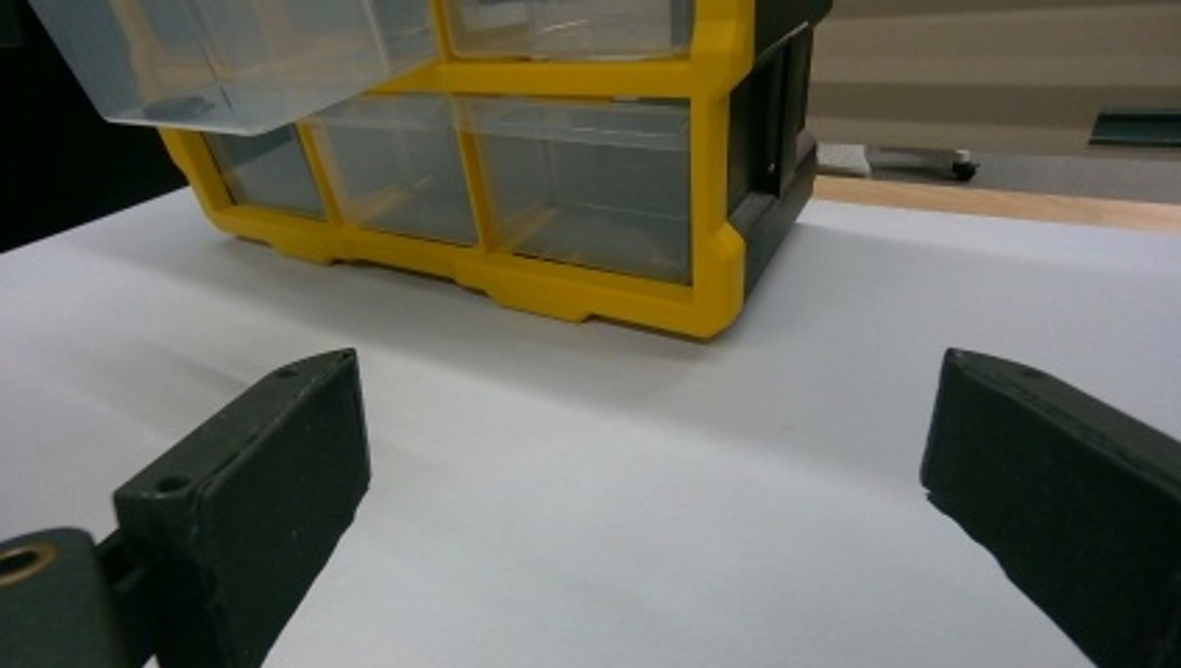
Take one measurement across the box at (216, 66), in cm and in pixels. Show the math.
Actual size ~ 12.8 cm
Edges: (73, 66), (408, 66)
Size in pixels = 408 - 73 = 335 px
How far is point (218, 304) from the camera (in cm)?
35.9
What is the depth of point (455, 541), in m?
0.198
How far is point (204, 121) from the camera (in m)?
0.212
